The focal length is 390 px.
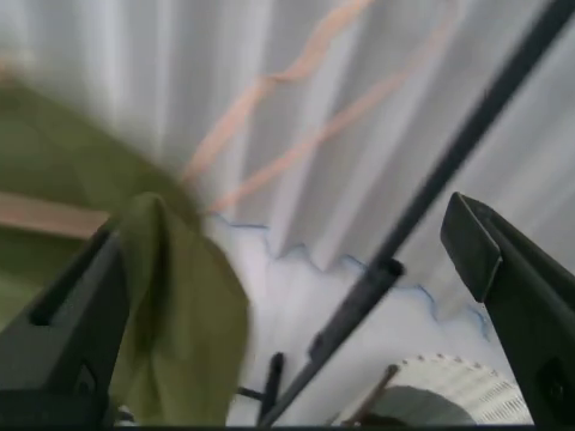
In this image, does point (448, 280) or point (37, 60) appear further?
point (448, 280)

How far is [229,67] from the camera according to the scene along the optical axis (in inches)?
40.20

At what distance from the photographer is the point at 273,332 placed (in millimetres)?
1157

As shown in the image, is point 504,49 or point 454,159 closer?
point 454,159

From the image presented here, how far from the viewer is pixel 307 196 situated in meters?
1.147

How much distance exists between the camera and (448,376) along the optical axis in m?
0.785

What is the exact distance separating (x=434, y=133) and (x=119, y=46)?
86.7 cm

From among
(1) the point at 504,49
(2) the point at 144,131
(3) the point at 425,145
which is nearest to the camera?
(1) the point at 504,49

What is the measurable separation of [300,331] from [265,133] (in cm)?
59.9

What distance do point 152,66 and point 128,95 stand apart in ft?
0.462

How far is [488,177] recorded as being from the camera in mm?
997

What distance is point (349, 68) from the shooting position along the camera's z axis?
2.922 feet

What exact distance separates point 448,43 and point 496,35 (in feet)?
0.293

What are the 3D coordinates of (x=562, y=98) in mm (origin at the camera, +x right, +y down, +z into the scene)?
(574, -245, 831)

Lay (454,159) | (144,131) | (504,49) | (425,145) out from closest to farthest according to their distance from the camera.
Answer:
(454,159) → (504,49) → (425,145) → (144,131)

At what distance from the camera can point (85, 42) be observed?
109.2 cm

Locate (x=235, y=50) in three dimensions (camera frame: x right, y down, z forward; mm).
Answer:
(-134, -417, 977)

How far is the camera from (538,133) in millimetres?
893

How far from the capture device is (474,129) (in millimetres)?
332

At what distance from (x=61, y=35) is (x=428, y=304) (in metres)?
1.431

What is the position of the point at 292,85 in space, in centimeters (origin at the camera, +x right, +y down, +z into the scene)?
(1.2, -32.8, 98.3)

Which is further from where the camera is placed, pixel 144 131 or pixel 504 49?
pixel 144 131

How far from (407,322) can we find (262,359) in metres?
0.524
